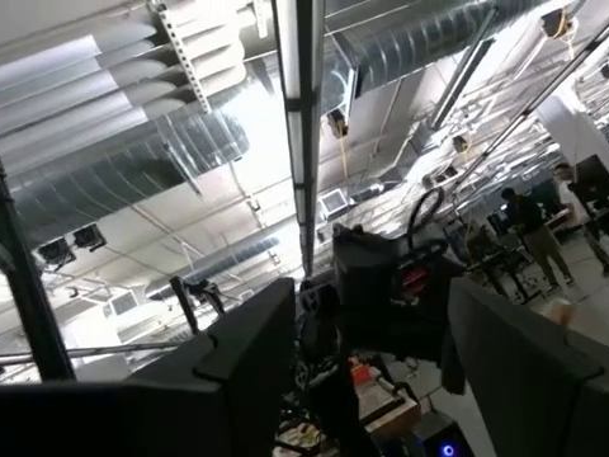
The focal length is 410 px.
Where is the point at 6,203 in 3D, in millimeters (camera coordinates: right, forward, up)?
(-507, 745, 43)

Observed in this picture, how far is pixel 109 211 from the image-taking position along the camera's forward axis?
2.85 metres

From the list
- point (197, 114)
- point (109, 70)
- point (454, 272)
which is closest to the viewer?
point (454, 272)

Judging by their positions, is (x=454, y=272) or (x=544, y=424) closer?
(x=544, y=424)

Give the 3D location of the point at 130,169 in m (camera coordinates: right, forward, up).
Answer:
(-1.069, 2.632, 0.365)

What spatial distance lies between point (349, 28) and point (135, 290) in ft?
13.18

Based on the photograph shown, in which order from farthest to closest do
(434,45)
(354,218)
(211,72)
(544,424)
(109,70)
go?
(354,218), (434,45), (211,72), (109,70), (544,424)

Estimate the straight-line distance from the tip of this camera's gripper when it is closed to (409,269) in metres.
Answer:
0.31

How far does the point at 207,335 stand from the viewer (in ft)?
0.24

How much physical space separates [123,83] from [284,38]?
30.73 inches

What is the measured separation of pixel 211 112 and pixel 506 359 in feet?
8.28

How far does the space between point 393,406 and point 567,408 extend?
6.637ft

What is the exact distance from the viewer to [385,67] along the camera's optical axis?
107.04 inches

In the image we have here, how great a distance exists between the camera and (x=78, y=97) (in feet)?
6.16

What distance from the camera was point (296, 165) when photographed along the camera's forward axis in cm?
278.7

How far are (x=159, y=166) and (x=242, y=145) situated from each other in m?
0.55

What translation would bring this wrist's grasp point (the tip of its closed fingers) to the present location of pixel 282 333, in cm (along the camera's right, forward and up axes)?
(-2.4, -1.8, -0.5)

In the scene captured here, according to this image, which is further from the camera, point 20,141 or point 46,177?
point 46,177

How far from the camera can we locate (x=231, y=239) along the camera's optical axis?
5299mm

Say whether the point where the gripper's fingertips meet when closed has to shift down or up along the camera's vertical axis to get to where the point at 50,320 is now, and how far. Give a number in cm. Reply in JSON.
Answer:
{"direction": "down", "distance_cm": 13.1}

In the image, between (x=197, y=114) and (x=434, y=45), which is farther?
(x=434, y=45)

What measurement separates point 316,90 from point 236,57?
1.398 ft

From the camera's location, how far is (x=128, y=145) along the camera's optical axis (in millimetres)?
2531

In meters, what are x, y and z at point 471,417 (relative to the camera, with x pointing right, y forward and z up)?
(1.412, 3.375, -1.593)

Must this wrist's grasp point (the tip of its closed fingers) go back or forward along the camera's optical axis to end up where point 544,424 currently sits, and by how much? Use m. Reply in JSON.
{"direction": "back", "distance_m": 0.045}

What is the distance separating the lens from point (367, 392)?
88.25 inches

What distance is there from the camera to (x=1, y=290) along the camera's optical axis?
3.34 meters
